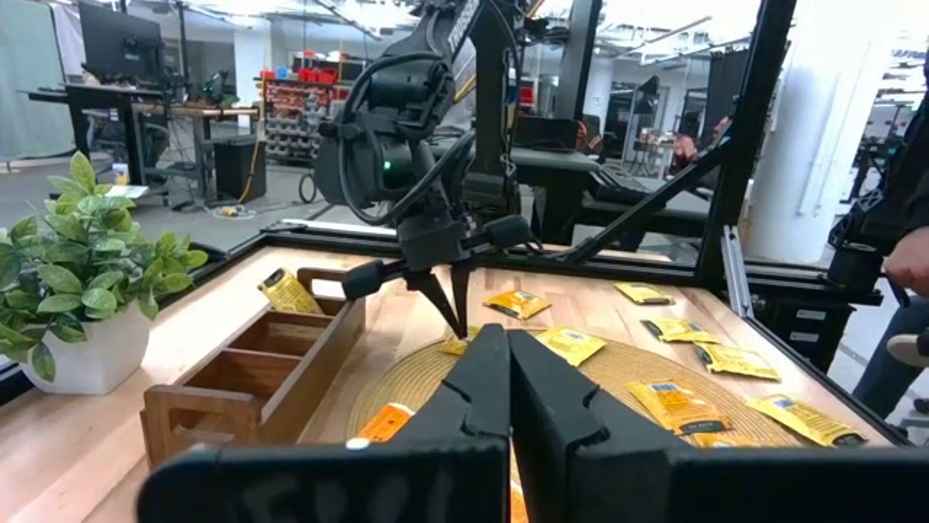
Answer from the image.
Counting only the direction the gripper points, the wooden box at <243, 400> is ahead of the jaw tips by 15.4 cm.
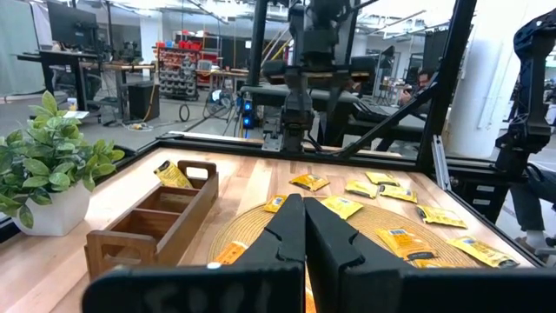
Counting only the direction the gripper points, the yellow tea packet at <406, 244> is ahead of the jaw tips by 27.7 cm.
